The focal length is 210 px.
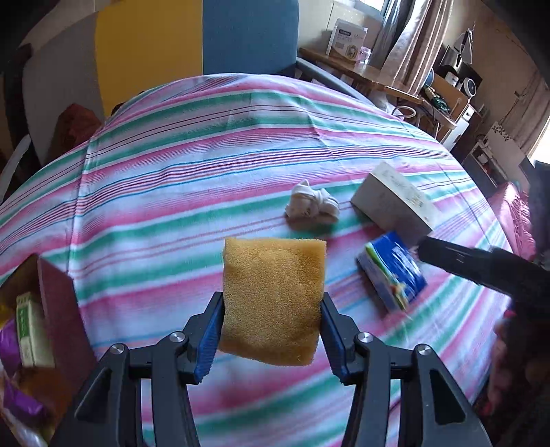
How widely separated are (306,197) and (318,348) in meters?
0.138

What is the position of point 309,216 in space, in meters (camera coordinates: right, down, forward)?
(0.039, -0.024, 0.210)

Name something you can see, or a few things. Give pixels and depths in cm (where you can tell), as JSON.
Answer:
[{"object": "dark red open box", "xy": [51, 309]}, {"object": "yellow sponge", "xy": [273, 298], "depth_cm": 10.3}, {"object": "striped tablecloth", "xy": [172, 178], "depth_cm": 21.2}]

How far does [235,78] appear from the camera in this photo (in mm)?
259

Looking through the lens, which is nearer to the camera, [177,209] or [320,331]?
[320,331]

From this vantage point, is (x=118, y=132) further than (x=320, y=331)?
Yes

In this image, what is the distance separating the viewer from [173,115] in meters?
0.235

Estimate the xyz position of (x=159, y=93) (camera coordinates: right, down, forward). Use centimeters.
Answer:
(-18.6, -24.6, 25.5)

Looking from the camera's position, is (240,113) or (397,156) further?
(397,156)

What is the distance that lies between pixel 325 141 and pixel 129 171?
280 millimetres

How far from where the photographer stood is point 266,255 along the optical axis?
0.360 ft

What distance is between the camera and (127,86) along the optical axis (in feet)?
1.452

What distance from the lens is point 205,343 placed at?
0.072m

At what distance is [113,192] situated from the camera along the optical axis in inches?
7.50

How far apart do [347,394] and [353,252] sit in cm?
13.9

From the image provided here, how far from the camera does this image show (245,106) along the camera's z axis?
25.4cm

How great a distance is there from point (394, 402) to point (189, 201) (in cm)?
28.6

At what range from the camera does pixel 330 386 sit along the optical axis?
13.7 centimetres
